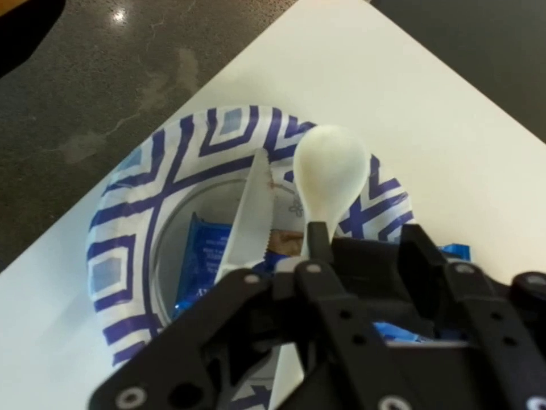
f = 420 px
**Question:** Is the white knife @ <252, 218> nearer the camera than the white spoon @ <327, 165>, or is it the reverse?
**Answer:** The white knife is the nearer one.

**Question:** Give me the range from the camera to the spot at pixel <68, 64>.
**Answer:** The depth is 40.5 inches.

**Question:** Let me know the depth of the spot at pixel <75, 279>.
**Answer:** I'd say 7.2 inches.

